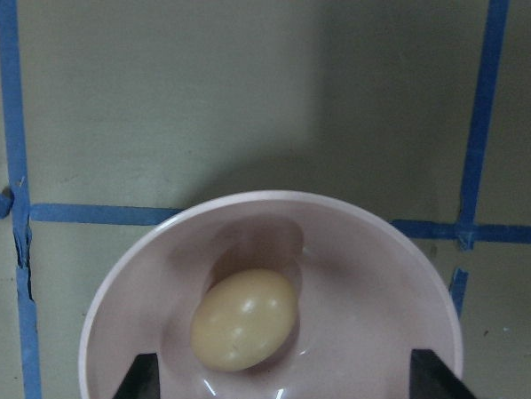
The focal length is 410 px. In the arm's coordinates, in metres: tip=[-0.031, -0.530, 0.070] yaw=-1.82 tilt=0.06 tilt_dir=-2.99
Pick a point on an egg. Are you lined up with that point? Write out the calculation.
Egg: at (243, 319)
Where the gripper would land: (274, 327)
Offset right in the image ≈ -0.015 m
Offset up in the image ≈ 0.005 m
Image right, in the arm's axes = (cos(yaw), sin(yaw)) = (cos(-1.82), sin(-1.82)) = (-0.247, -0.969)
Image up, in the arm's axes = (-sin(yaw), cos(yaw)) = (0.969, -0.247)
Move = offset right × image right + offset up × image up = -0.015 × (-0.247, -0.969) + 0.005 × (0.969, -0.247) = (0.009, 0.013) m
Goal = tip + move = (-0.031, -0.530) + (0.009, 0.013) = (-0.022, -0.517) m
Distance to move = √(0.009² + 0.013²) = 0.016 m
Lined up (within 0.02 m)? 0.016 < 0.02, so yes
